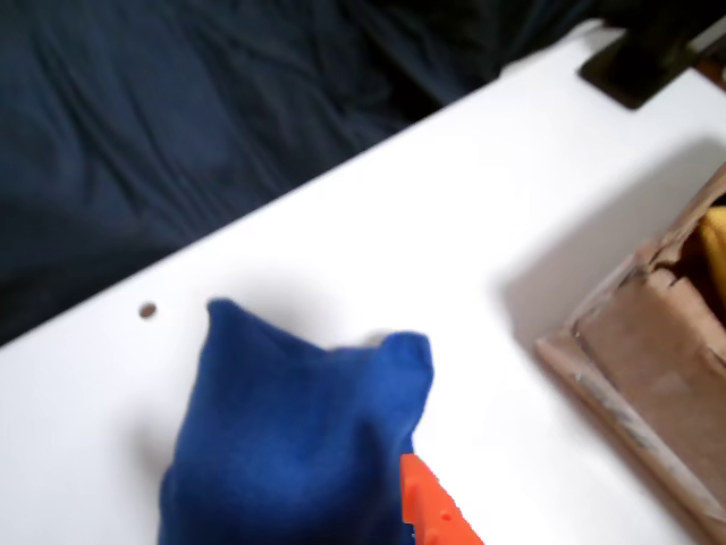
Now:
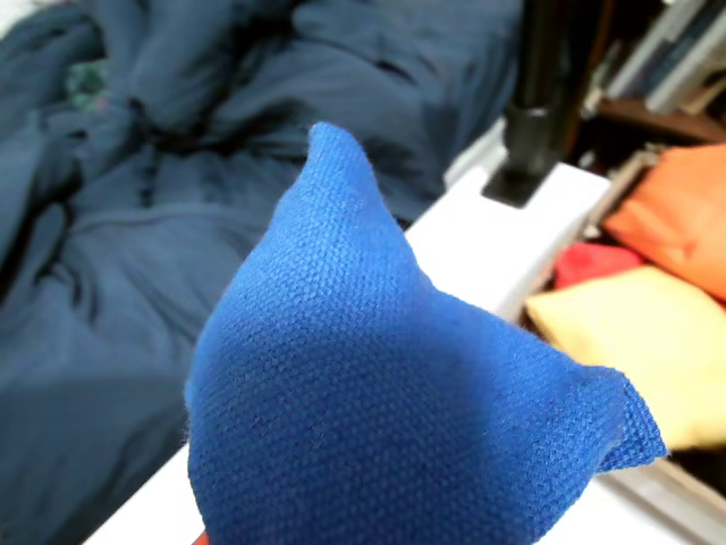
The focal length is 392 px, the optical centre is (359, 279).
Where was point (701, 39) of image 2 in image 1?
out of view
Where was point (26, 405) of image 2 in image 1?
out of view
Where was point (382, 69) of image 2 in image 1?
out of view
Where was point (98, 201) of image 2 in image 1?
out of view
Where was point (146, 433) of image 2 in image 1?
[32, 279]
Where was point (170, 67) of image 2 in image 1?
out of view
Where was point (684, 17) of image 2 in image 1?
out of view
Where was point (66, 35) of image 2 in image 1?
out of view
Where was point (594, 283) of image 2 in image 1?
out of view
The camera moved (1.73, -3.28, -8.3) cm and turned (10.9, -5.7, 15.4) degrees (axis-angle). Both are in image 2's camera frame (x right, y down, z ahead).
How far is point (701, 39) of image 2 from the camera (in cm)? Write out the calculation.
Match in image 1: out of view, so can't triangulate
Estimated depth ≈ 44.7 cm
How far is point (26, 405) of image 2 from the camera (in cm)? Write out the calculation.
Match in image 1: out of view, so can't triangulate
Estimated depth ≈ 31.5 cm
